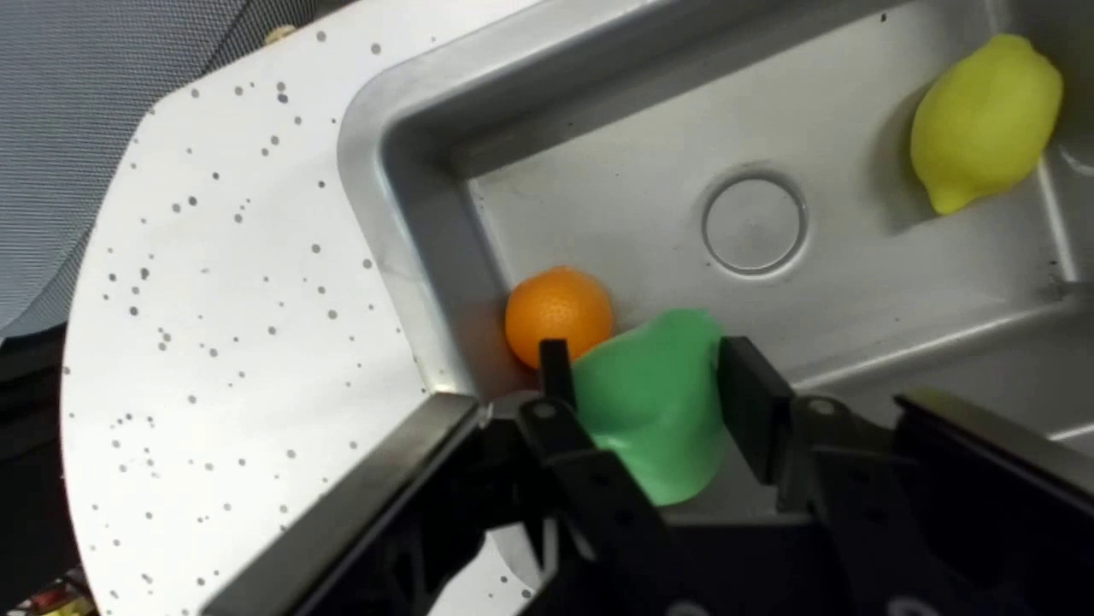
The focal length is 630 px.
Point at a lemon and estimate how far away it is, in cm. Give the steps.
Pixel: (988, 124)
Opposite edges: (946, 71), (1024, 179)
Apparent span = √((1024 - 946)² + (179 - 71)²) = 133 px
Physical span ≈ 4.2 cm
Depth = focal length · physical span / apparent span = 630 · 4.2 / 133 = 19.9 cm
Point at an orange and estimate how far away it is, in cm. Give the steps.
Pixel: (561, 307)
Opposite edges: (503, 328), (611, 302)
Apparent span = √((611 - 503)² + (328 - 302)²) = 111 px
Physical span ≈ 4.1 cm
Depth = focal length · physical span / apparent span = 630 · 4.1 / 111 = 23.3 cm
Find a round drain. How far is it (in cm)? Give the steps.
Pixel: (754, 222)
Opposite edges: (703, 238), (804, 210)
Apparent span = √((804 - 703)² + (238 - 210)²) = 105 px
Physical span ≈ 3.7 cm
Depth = focal length · physical span / apparent span = 630 · 3.7 / 105 = 22.2 cm
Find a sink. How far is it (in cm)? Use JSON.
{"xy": [632, 206], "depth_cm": 23.9}
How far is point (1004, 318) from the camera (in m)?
0.225
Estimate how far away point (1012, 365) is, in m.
0.209
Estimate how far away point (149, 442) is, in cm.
22.8
